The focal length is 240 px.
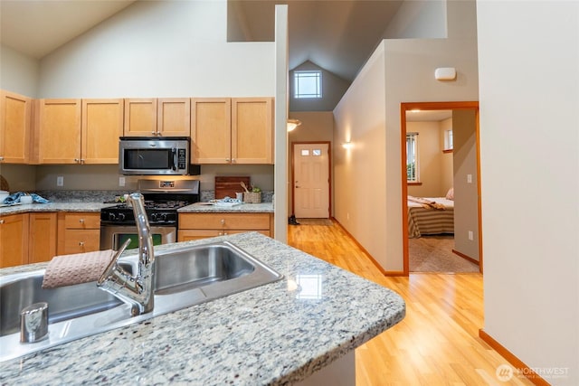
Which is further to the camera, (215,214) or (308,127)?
(308,127)

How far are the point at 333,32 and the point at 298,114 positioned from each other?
1.98 metres

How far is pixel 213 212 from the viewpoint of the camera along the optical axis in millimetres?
2344

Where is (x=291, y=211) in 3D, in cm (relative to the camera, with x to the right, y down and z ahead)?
(6, 52, 673)

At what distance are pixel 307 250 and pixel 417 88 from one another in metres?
2.65

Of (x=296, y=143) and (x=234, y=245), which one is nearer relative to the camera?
(x=234, y=245)

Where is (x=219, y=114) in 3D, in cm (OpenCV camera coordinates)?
(-77, -87, 270)

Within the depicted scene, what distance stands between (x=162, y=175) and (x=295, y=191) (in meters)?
4.21

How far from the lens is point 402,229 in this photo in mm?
2795

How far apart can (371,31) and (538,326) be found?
5.51m

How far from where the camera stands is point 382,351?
5.43 feet

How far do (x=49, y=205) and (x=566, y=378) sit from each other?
13.6 feet

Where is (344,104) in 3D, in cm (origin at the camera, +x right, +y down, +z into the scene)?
(114, -185, 510)

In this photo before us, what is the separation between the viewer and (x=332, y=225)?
19.1ft

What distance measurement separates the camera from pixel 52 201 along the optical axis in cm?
295

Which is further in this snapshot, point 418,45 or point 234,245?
point 418,45

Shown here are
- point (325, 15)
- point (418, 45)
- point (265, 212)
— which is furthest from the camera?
point (325, 15)

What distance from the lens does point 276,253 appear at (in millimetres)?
1002

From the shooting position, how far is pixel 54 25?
2732 millimetres

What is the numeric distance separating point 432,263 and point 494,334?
5.53 feet

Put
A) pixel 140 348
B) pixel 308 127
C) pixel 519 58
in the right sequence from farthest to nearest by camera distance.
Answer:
1. pixel 308 127
2. pixel 519 58
3. pixel 140 348

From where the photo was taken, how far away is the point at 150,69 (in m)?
3.02

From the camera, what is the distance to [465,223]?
335 centimetres
